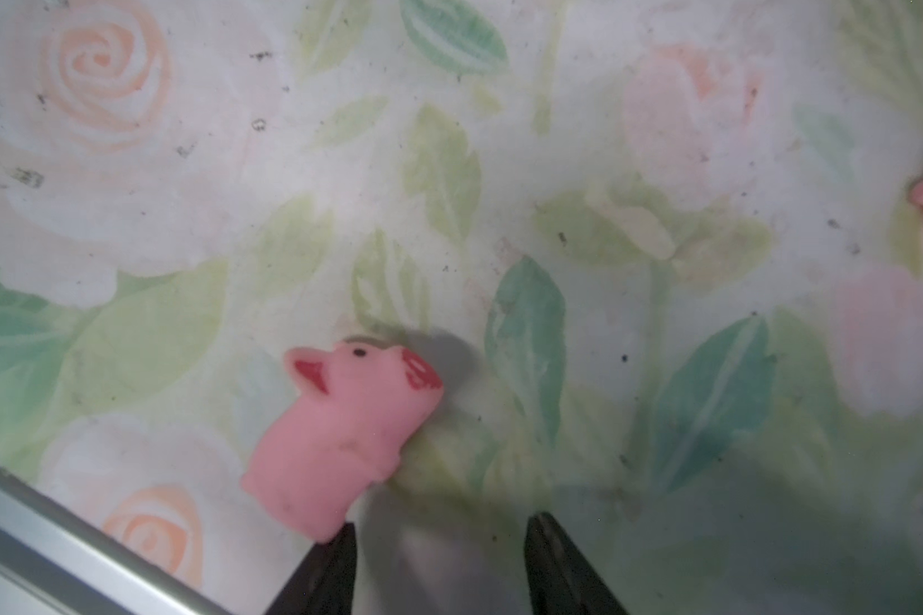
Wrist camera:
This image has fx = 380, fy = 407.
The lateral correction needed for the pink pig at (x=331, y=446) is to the left.
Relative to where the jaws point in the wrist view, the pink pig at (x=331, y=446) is 0.029 metres up.
